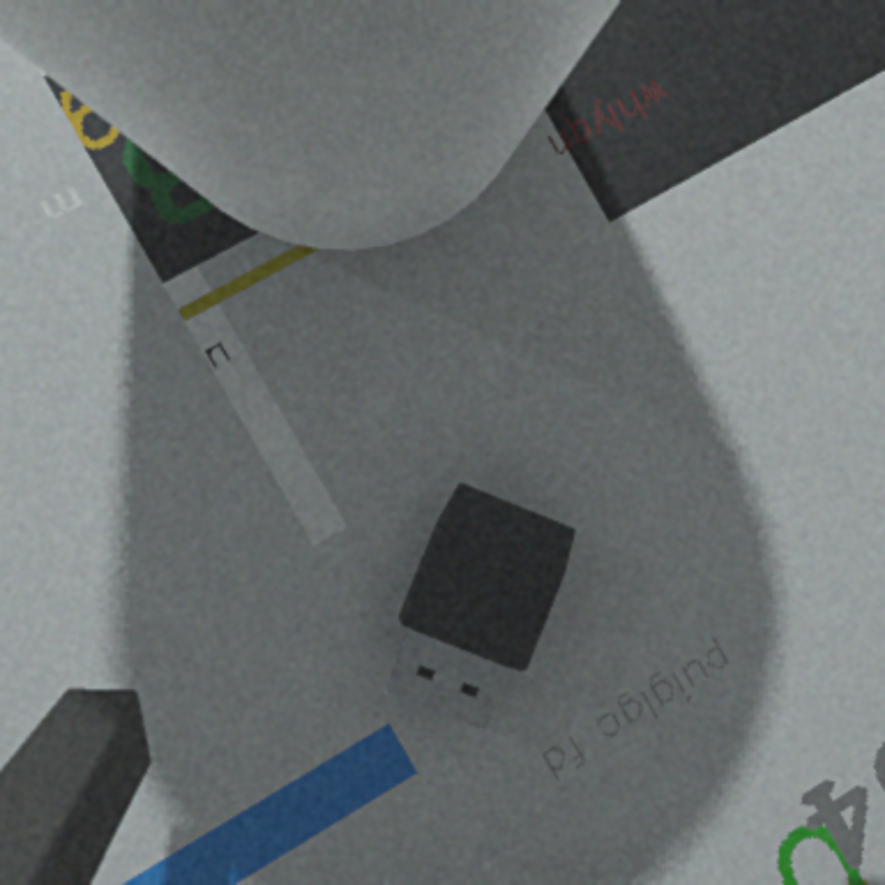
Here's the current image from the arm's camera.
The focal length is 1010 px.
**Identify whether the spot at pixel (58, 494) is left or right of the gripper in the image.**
left

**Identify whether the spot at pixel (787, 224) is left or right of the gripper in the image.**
right

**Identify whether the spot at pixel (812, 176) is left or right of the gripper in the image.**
right

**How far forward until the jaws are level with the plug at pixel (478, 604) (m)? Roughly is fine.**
~0.03 m

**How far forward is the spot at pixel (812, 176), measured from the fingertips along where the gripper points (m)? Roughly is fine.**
~0.07 m

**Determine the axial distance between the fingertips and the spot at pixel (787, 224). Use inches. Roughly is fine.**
~3 in

